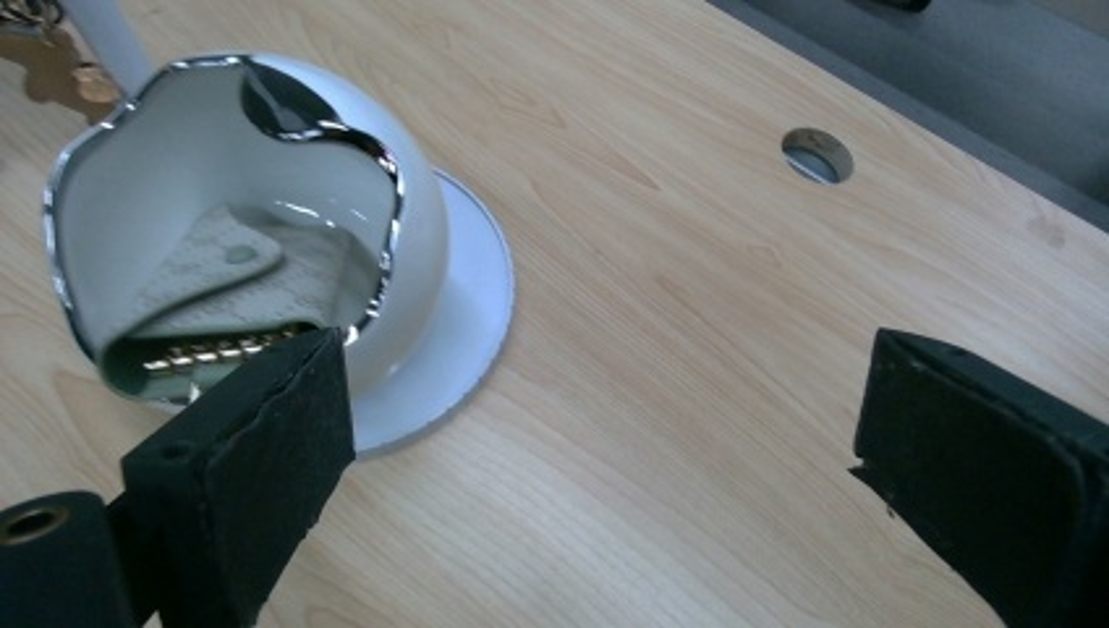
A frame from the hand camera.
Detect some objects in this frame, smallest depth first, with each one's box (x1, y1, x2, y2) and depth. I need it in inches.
- white ceramic cup: [44, 52, 447, 390], 6.9 in
- gray wallet: [97, 207, 374, 400], 7.3 in
- brown keychain: [0, 0, 120, 123], 10.1 in
- white saucer: [350, 170, 515, 458], 10.5 in

